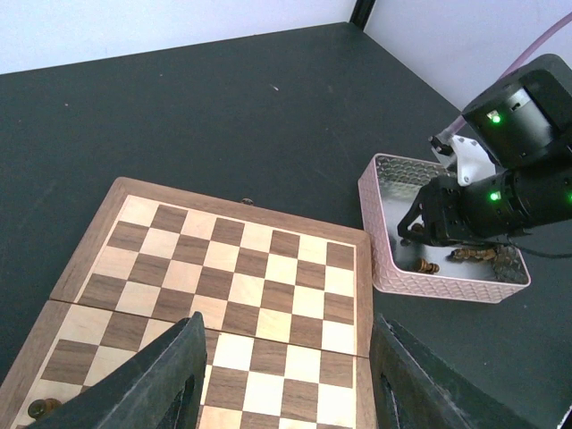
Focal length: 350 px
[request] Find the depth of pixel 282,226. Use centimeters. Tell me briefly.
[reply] About 38.5 centimetres from the camera.
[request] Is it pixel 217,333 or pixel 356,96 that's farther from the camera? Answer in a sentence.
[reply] Pixel 356,96 is more distant.
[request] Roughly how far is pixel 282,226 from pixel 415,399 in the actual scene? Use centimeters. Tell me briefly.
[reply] Around 32.4 centimetres.
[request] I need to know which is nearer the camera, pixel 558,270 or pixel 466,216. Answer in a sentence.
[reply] It's pixel 466,216.
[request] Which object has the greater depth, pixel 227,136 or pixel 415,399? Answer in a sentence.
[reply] That's pixel 227,136.
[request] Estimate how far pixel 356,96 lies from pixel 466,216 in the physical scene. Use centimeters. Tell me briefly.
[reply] 34.6 centimetres
